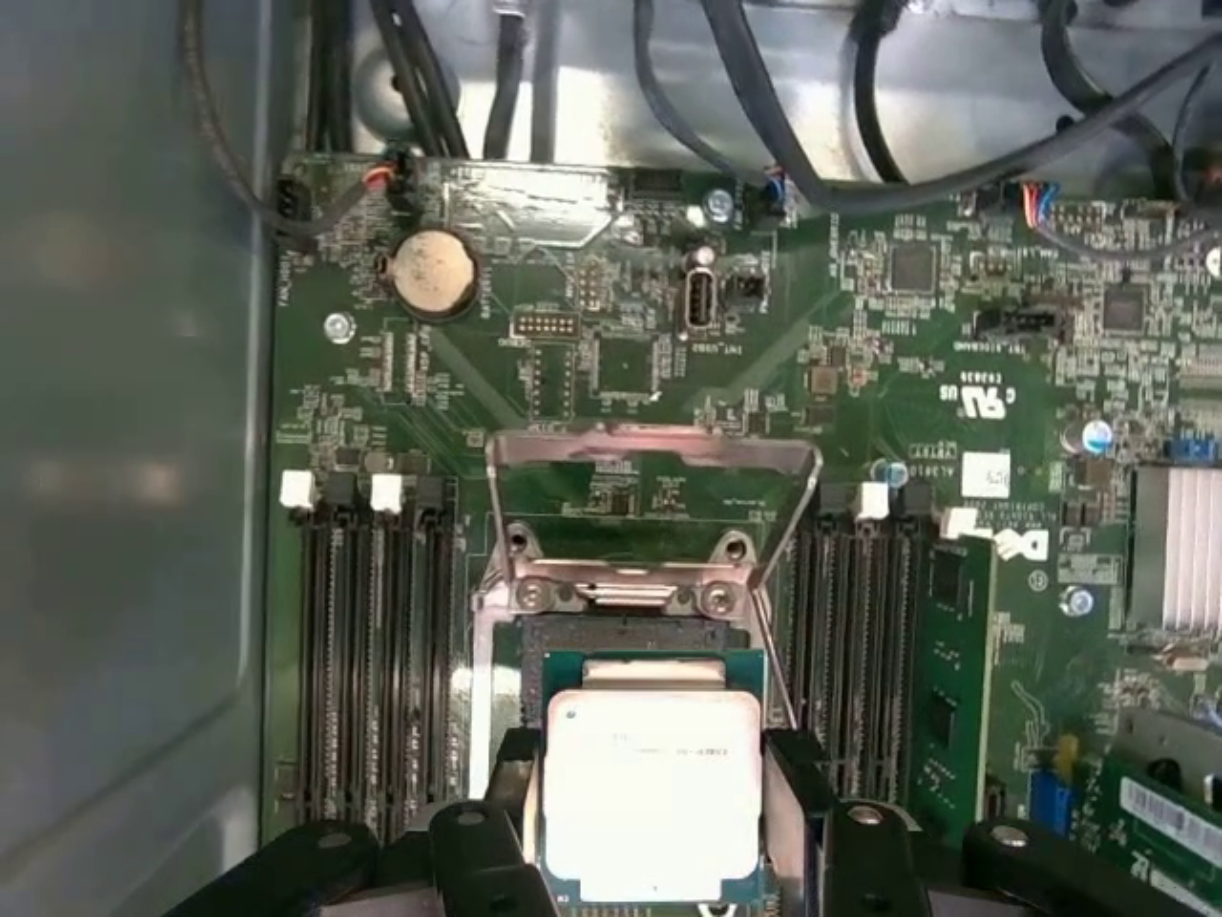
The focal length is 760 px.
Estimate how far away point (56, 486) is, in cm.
11.6
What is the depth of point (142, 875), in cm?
14.6
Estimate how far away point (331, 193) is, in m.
0.191
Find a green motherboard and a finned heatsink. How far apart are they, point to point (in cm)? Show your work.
Green motherboard: at (969, 367), depth ≈ 20.0 cm
Finned heatsink: at (1177, 535), depth ≈ 19.4 cm
Gap across the image ≈ 6.8 cm
Depth gap = 20.0 - 19.4 = 0.6 cm
Straight-line distance = √(gap across the image² + depth gap²) = √(6.8² + 0.6²) = 6.8 cm
